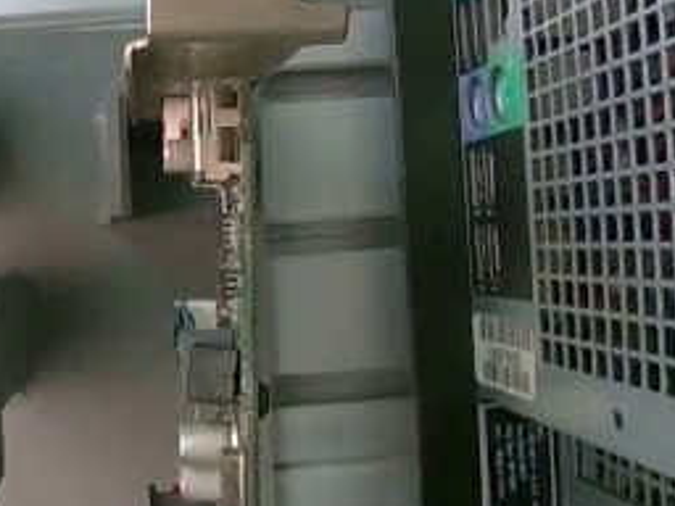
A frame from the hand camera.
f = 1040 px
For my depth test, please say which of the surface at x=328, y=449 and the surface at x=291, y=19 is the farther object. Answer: surface at x=328, y=449
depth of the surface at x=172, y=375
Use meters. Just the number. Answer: 0.264
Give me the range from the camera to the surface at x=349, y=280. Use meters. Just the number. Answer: 0.278
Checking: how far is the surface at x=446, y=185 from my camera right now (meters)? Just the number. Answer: 0.265
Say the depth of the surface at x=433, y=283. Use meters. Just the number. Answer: 0.266
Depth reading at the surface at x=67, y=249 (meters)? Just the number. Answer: 0.259
